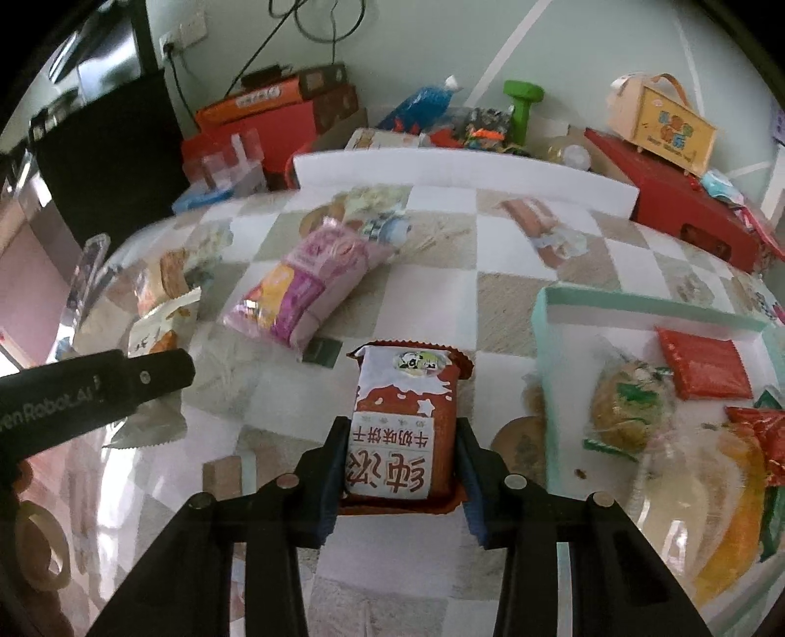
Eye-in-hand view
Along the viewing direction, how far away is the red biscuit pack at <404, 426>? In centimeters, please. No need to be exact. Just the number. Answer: 10
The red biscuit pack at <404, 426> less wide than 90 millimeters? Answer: yes
